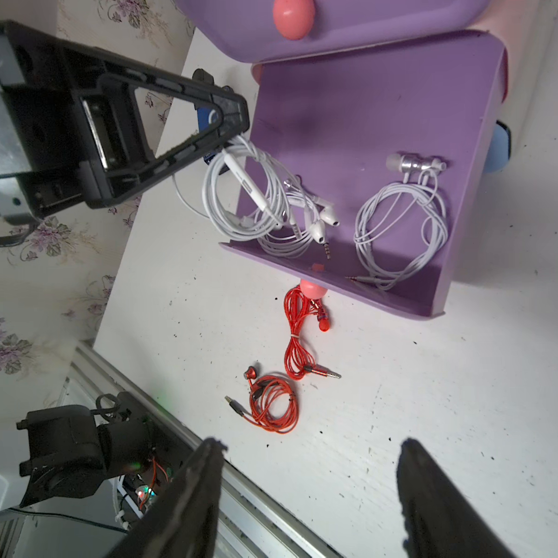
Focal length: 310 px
Input: Which way is the purple drawer @ <345, 109> from the fingertips, left or right, and how far? Spell it out.
Output: Right: four centimetres
Input: Forward distance along the gripper's axis, fingertips to the purple drawer @ <345, 109>? Spell it out.
Output: Twenty-four centimetres
Input: How should the TCP move vertically in its camera image, up or down, to point straight at the purple drawer @ <345, 109>?
Output: Up
